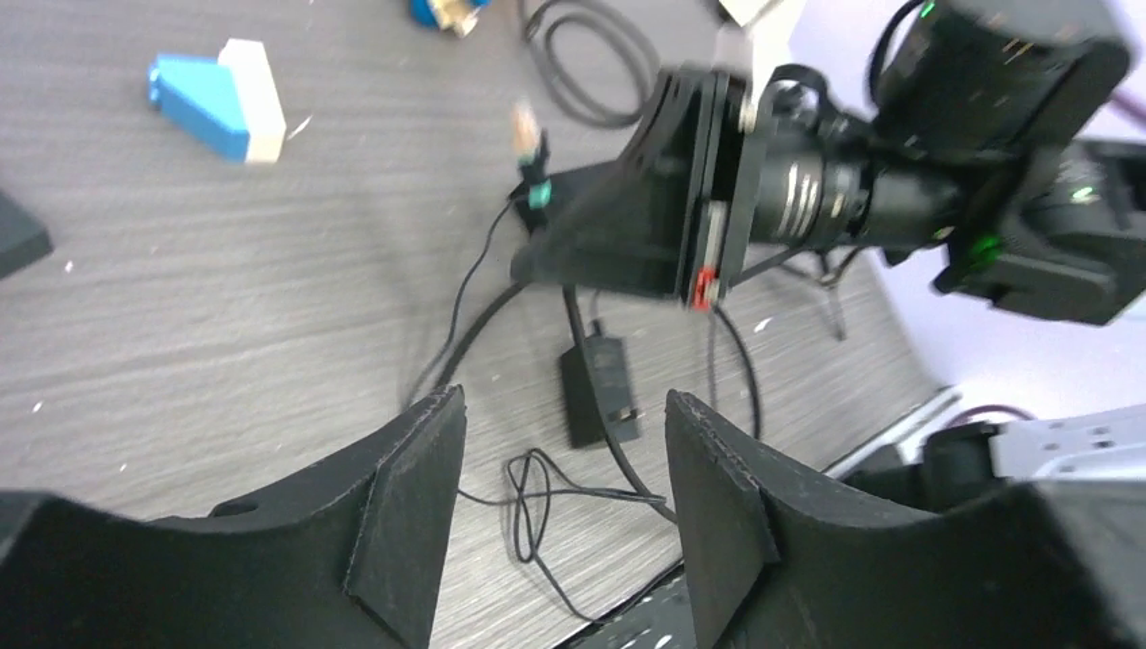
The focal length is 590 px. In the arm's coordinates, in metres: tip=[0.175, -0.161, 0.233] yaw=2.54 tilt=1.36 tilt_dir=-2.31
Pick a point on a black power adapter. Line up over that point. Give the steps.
Black power adapter: at (595, 364)
Going straight down, the gripper lands at: (349, 512)
Gap right in the image ≈ 0.137 m
Gap up in the image ≈ 0.103 m
Image right, in the arm's axes = (cos(yaw), sin(yaw)) = (cos(2.54), sin(2.54)) = (-0.824, 0.566)
Image up, in the arm's axes = (-sin(yaw), cos(yaw)) = (-0.566, -0.824)
Move = gap right × image right + gap up × image up = 0.137 × (-0.824, 0.566) + 0.103 × (-0.566, -0.824) = (-0.171, -0.007) m
New position = tip + move = (0.175, -0.161) + (-0.171, -0.007) = (0.004, -0.168) m
Distance to move = √((-0.171)² + (-0.007)²) = 0.171 m
Lined up before moving (within 0.02 m)? 0.171 ≥ 0.02, so no
